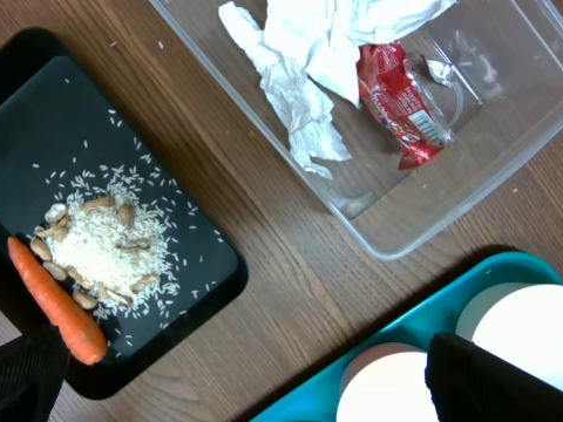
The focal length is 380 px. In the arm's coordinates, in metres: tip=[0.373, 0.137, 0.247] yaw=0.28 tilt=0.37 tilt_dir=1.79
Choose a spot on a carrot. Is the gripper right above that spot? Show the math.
Carrot: pixel (83, 338)
Where the gripper would land: (241, 224)
Offset right in the image ≈ -0.136 m
Offset up in the image ≈ -0.096 m
Image right, in the arm's axes = (cos(yaw), sin(yaw)) = (cos(0.28), sin(0.28)) = (0.961, 0.276)
Image up, in the arm's axes = (-sin(yaw), cos(yaw)) = (-0.276, 0.961)
Move = offset right × image right + offset up × image up = -0.136 × (0.961, 0.276) + (-0.096) × (-0.276, 0.961) = (-0.104, -0.130) m
Goal = tip + move = (0.373, 0.137) + (-0.104, -0.130) = (0.269, 0.007) m
Length of the move = √((-0.104)² + (-0.130)²) = 0.166 m
Lined up (within 0.02 m)? 0.166 ≥ 0.02, so no
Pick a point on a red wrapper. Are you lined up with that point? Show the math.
Red wrapper: pixel (391, 95)
Where the gripper would land: (241, 224)
Offset right in the image ≈ 0.121 m
Offset up in the image ≈ 0.110 m
Image right, in the arm's axes = (cos(yaw), sin(yaw)) = (cos(0.28), sin(0.28)) = (0.961, 0.276)
Image up, in the arm's axes = (-sin(yaw), cos(yaw)) = (-0.276, 0.961)
Move = offset right × image right + offset up × image up = 0.121 × (0.961, 0.276) + 0.110 × (-0.276, 0.961) = (0.086, 0.139) m
Goal = tip + move = (0.373, 0.137) + (0.086, 0.139) = (0.459, 0.276) m
Length of the move = √(0.086² + 0.139²) = 0.163 m
Lined up (within 0.02 m)? 0.163 ≥ 0.02, so no
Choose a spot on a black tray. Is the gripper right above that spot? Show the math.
Black tray: pixel (18, 118)
Where the gripper would land: (241, 224)
Offset right in the image ≈ -0.196 m
Offset up in the image ≈ 0.092 m
Image right, in the arm's axes = (cos(yaw), sin(yaw)) = (cos(0.28), sin(0.28)) = (0.961, 0.276)
Image up, in the arm's axes = (-sin(yaw), cos(yaw)) = (-0.276, 0.961)
Move = offset right × image right + offset up × image up = -0.196 × (0.961, 0.276) + 0.092 × (-0.276, 0.961) = (-0.214, 0.034) m
Goal = tip + move = (0.373, 0.137) + (-0.214, 0.034) = (0.159, 0.171) m
Length of the move = √((-0.214)² + 0.034²) = 0.217 m
Lined up (within 0.02 m)? 0.217 ≥ 0.02, so no
